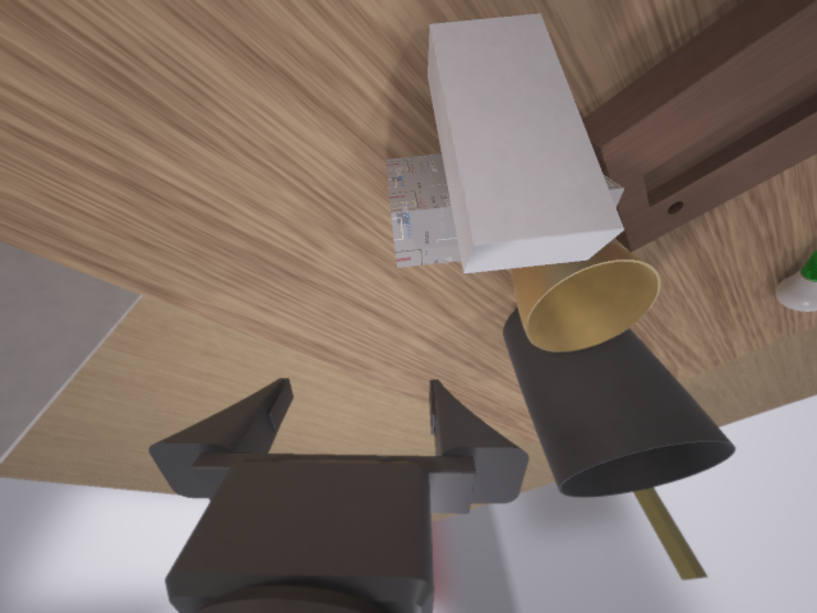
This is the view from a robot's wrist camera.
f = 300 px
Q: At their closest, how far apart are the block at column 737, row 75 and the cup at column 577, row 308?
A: About 0.013 m.
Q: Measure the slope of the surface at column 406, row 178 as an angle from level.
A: About 90°.
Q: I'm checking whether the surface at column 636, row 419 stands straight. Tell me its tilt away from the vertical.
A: About 0°.
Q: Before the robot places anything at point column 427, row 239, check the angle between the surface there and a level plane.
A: About 0°.
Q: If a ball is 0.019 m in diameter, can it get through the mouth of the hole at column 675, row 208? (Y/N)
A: N.
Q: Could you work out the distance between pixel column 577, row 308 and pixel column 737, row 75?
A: About 0.168 m.
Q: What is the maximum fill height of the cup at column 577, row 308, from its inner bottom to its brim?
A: About 0.082 m.
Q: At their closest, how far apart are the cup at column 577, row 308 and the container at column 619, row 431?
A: About 0.010 m.
